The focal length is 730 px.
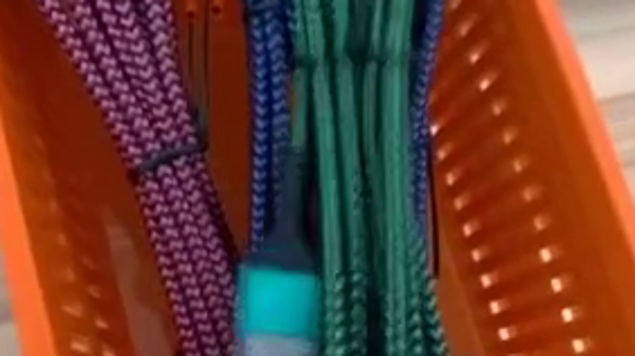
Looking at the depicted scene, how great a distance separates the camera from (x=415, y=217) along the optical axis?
0.112m

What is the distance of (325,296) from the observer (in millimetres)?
109

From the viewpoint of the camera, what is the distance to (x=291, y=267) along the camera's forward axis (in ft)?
0.376

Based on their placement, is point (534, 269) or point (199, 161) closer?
point (199, 161)

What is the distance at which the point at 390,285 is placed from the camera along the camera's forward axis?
10.7 centimetres

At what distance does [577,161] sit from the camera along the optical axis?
14.9 centimetres

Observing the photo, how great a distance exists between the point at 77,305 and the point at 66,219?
0.067 feet

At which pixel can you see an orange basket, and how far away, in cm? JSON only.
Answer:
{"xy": [586, 307], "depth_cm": 15.3}

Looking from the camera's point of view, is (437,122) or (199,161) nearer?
(199,161)

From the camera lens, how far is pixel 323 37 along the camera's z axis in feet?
0.381

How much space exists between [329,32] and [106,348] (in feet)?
0.255

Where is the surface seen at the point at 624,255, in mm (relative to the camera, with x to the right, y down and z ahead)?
(60, 15, 141)

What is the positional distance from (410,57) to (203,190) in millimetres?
48

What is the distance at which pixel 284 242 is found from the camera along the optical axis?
0.386 feet

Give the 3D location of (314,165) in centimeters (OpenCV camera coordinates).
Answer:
(-0.1, -0.2, 11.7)

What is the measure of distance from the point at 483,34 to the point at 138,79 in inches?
3.13

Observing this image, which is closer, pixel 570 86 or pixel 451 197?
pixel 570 86

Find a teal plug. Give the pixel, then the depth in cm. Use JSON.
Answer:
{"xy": [275, 307], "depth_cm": 11.3}

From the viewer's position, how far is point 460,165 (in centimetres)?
19.0
